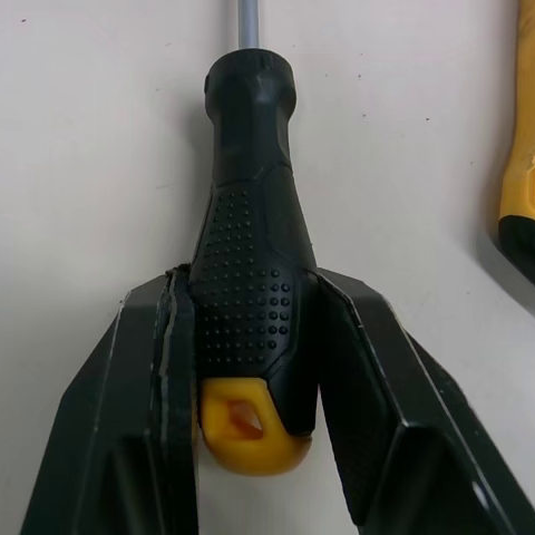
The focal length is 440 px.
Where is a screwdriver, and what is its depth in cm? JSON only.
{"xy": [253, 283], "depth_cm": 8.0}
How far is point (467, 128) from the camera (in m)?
0.118
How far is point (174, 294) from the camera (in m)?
0.079
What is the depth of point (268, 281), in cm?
7.9
